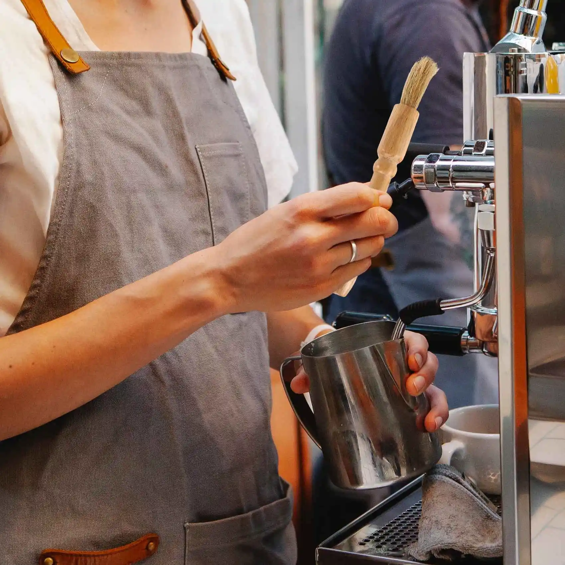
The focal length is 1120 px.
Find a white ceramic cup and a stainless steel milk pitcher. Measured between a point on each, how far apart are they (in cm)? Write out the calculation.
White ceramic cup: at (474, 445), depth ~ 88.7 cm
Stainless steel milk pitcher: at (363, 407), depth ~ 79.6 cm
Gap in the image plane ~ 10.3 cm
Depth gap = 88.7 - 79.6 = 9.1 cm
Distance = sqrt(gap in the image plane**2 + depth gap**2) = sqrt(10.3**2 + 9.1**2) = 13.7 cm
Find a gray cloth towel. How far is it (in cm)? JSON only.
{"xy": [456, 519], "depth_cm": 79.2}
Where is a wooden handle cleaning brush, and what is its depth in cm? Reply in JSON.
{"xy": [399, 131], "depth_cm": 77.6}
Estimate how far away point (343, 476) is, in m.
0.814
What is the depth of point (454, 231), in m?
1.286
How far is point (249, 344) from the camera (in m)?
0.968
